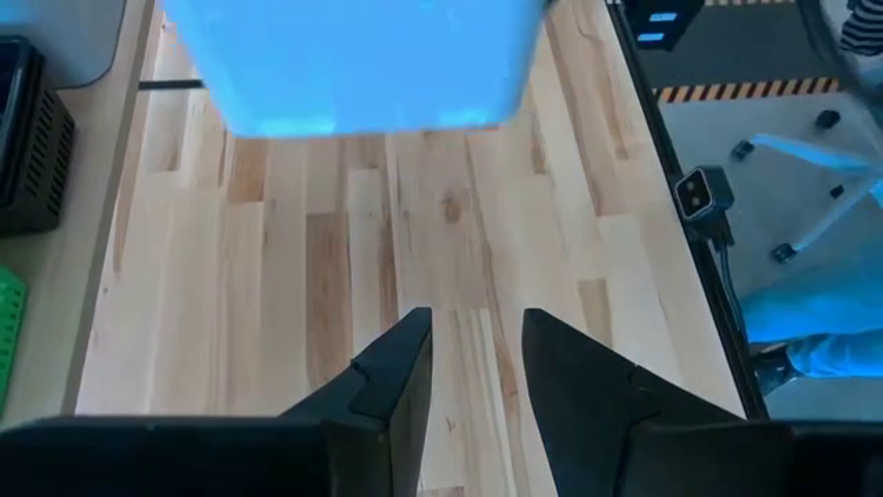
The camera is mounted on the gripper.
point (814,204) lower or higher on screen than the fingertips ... higher
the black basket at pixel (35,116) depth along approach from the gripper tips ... 18.1 cm
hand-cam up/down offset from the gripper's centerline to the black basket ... up by 4.1 cm
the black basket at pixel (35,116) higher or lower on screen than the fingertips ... higher
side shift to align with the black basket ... left by 25.7 cm
